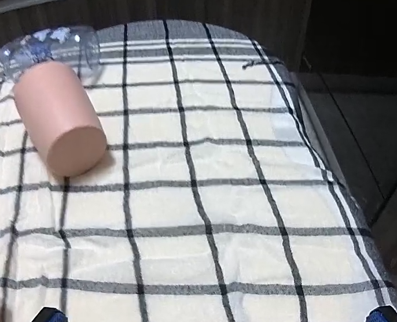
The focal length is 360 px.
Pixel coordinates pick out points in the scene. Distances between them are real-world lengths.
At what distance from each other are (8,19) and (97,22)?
11.27 inches

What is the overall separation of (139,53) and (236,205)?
28.5 cm

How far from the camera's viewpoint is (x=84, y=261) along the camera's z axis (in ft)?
0.85

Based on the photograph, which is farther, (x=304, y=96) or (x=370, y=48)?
(x=304, y=96)

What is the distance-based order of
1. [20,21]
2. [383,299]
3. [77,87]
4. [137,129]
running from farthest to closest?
[20,21] > [137,129] > [77,87] > [383,299]

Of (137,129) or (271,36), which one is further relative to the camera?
(271,36)

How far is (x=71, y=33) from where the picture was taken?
38.7 cm

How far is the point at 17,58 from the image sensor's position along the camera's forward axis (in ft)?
1.27

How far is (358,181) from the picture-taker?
760mm

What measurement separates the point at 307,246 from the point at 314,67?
84.4cm

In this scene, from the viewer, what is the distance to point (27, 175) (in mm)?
324

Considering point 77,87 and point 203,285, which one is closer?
point 203,285

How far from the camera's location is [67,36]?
0.38 m

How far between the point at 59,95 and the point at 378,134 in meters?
0.60

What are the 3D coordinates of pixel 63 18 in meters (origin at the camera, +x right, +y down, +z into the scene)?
(-0.400, -0.432, 0.947)

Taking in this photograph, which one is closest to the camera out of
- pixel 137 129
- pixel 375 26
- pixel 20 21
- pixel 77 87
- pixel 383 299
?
pixel 383 299

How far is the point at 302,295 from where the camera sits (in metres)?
0.23

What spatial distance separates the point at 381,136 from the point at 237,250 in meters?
0.53

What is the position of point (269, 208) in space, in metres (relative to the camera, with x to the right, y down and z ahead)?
(0.060, 0.039, 0.291)

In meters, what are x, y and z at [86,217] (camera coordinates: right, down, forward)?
(-0.095, 0.046, 0.289)

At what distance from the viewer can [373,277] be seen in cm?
24.0

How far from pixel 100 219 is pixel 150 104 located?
0.16 metres

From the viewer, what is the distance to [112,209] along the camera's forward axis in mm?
295
